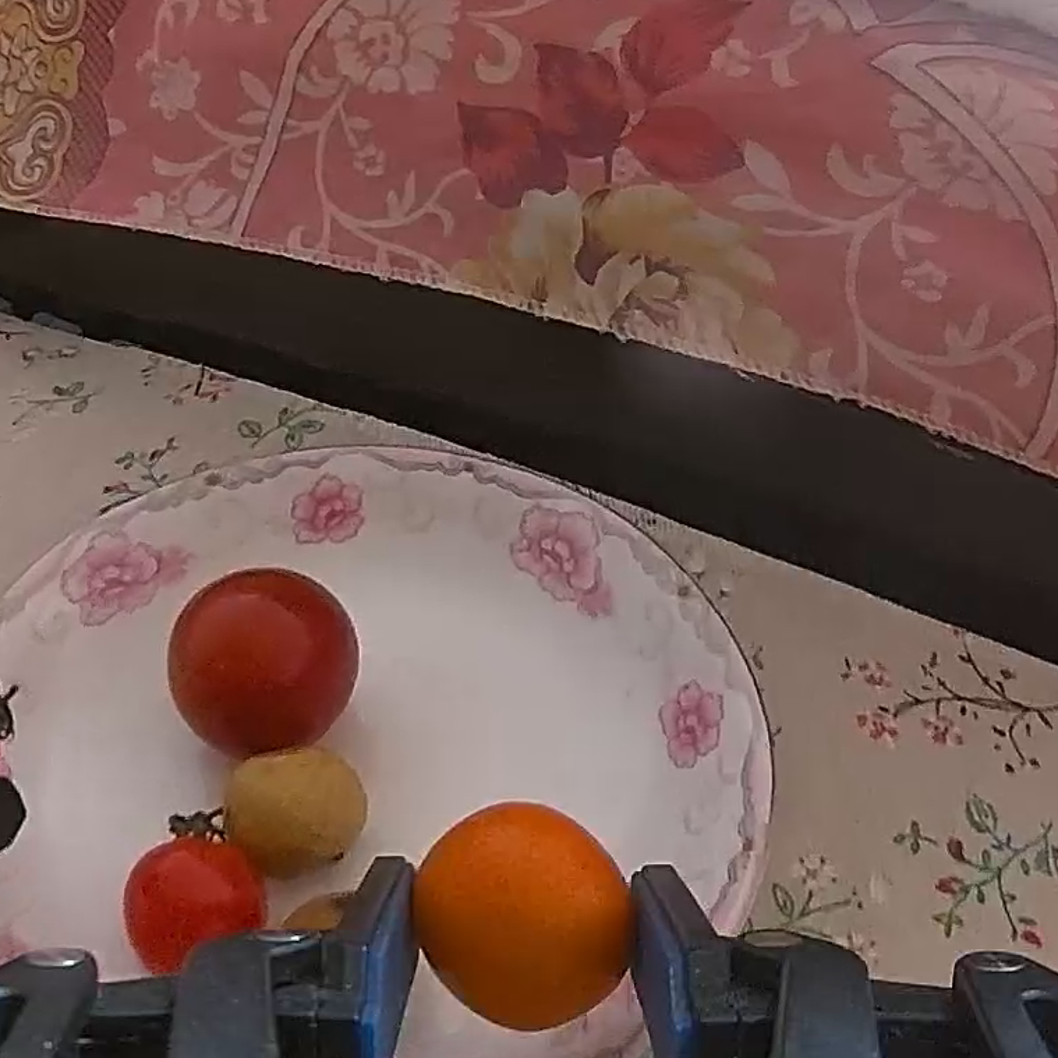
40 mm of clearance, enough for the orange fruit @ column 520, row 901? Yes
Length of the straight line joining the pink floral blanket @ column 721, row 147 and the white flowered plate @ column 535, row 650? About 138 mm
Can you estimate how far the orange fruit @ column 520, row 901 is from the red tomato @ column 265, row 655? About 103 mm
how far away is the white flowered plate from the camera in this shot About 252 mm
